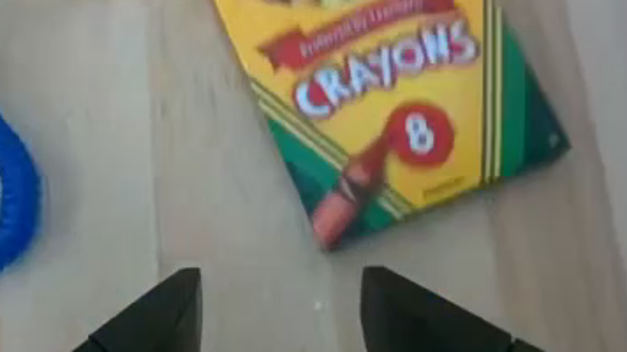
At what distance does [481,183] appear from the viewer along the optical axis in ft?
0.504

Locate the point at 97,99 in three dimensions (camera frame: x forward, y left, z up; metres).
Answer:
(0.155, 0.061, 0.022)

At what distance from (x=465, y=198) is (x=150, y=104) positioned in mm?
91

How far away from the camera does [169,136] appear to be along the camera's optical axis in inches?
6.13

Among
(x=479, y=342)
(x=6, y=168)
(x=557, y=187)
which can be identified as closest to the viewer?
(x=479, y=342)

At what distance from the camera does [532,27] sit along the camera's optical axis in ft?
0.569

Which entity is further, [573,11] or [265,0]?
[573,11]

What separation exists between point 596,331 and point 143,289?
120 mm

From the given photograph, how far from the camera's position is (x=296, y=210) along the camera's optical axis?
0.513ft

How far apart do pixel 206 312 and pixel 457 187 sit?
7.2 cm

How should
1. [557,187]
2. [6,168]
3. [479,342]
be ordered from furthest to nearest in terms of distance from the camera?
[557,187] → [6,168] → [479,342]

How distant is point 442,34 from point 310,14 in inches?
1.40

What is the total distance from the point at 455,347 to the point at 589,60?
127 mm

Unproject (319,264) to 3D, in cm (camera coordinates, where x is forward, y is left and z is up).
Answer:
(15.4, -0.1, -2.4)

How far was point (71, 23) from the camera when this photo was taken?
0.519 feet

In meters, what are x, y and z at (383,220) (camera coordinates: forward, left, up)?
(0.147, -0.017, -0.011)

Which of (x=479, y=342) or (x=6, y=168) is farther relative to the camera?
(x=6, y=168)

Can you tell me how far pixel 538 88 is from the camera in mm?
160

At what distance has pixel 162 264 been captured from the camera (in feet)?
0.489

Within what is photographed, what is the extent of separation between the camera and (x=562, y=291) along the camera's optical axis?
16.0 cm

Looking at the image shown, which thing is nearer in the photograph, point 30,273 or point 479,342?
point 479,342

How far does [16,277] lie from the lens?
0.144m
